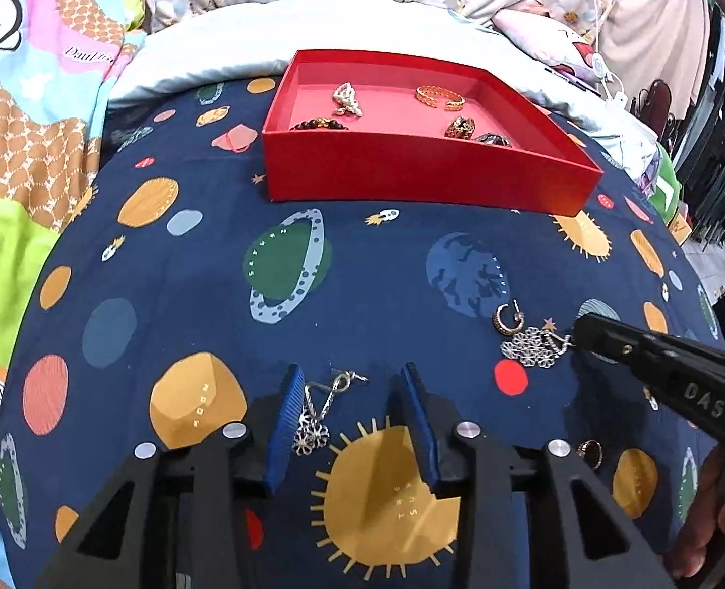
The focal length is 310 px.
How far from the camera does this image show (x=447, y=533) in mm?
94

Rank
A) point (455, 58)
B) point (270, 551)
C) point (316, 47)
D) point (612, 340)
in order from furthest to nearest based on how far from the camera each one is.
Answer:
1. point (455, 58)
2. point (316, 47)
3. point (612, 340)
4. point (270, 551)

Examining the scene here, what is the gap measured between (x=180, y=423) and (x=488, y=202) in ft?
0.723

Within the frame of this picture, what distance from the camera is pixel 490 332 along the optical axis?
14.8 cm

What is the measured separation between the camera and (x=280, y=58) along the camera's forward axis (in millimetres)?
291

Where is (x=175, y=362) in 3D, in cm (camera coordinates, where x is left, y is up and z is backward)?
(8.6, -3.2, -12.2)

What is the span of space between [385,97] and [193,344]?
0.315 m

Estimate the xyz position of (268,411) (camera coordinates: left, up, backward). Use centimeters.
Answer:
(2.8, -3.5, -8.5)

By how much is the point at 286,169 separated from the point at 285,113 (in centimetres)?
8.8

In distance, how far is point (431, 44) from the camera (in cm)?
41.4

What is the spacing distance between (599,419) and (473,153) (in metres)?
0.168

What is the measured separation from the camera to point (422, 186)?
180mm

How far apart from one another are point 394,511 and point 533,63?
3.284 feet

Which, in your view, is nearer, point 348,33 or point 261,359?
point 261,359

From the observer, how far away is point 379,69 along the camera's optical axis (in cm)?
29.9

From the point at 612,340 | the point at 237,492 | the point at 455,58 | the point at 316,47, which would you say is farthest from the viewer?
the point at 455,58

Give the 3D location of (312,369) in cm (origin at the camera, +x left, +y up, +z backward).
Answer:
(2.1, -3.2, -12.9)

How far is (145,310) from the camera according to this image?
0.133 m

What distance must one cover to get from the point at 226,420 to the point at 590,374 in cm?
18.8

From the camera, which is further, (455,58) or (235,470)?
(455,58)

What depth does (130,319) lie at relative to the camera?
0.425ft

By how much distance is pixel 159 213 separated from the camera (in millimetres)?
173

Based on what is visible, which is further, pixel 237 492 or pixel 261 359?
pixel 261 359
